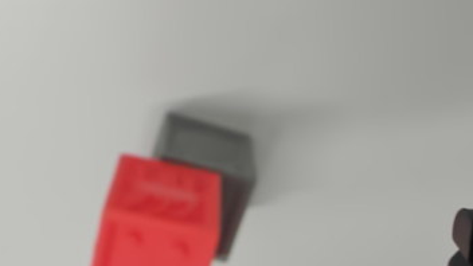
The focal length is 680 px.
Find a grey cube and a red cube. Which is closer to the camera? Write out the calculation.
Grey cube: at (188, 141), depth ≈ 37.8 cm
Red cube: at (159, 235), depth ≈ 30.9 cm
Comparison: 30.9 < 37.8
Answer: red cube
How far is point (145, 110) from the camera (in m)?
0.403
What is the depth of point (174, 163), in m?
0.356
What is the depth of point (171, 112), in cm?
40.2
